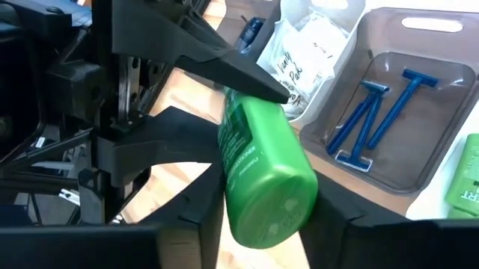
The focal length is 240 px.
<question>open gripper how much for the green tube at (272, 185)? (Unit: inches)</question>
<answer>1.2 inches</answer>
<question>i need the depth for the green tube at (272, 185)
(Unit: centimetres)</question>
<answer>7.4 centimetres</answer>
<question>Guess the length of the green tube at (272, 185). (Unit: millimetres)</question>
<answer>58 millimetres</answer>
